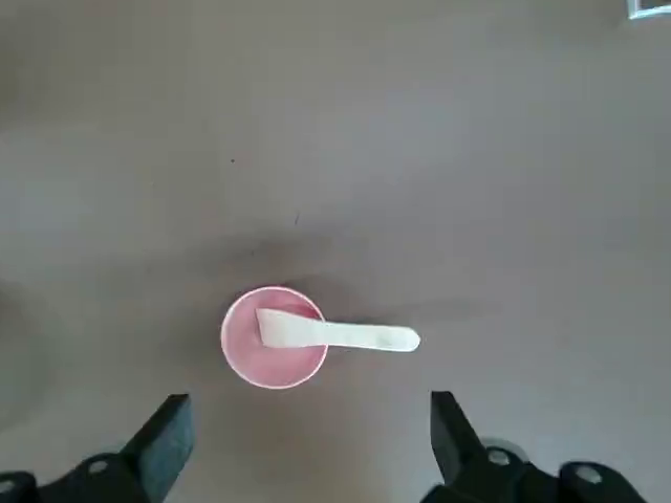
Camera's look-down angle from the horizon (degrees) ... 81
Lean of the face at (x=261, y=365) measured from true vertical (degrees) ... 28
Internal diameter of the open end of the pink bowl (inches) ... 4
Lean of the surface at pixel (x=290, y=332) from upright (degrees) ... 56
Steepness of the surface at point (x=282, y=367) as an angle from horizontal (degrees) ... 58
